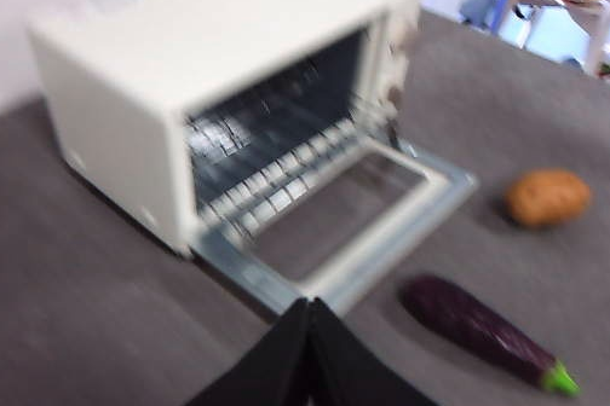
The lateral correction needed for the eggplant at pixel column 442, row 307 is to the right.
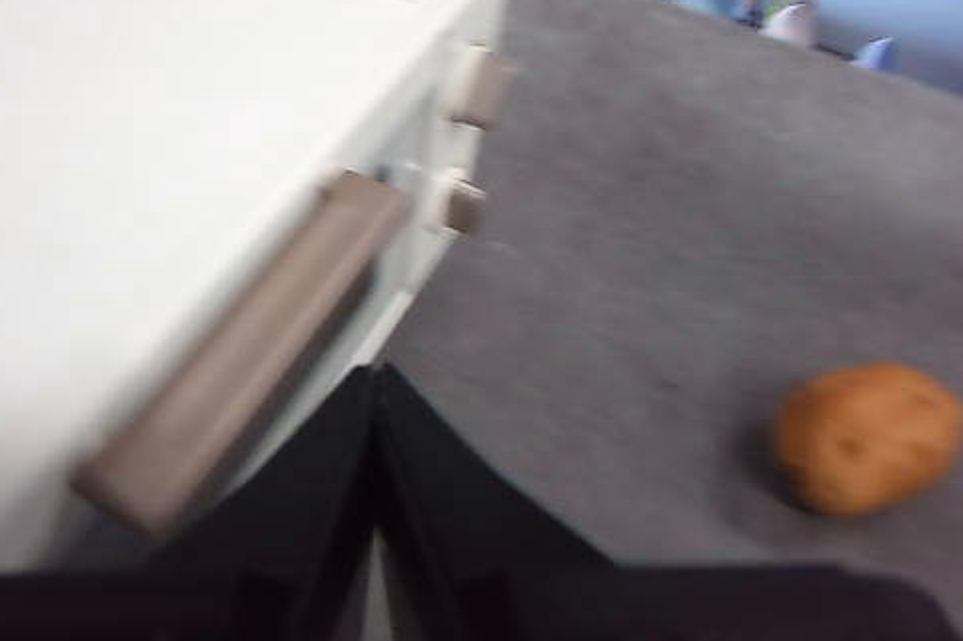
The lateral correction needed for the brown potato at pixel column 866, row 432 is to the right.
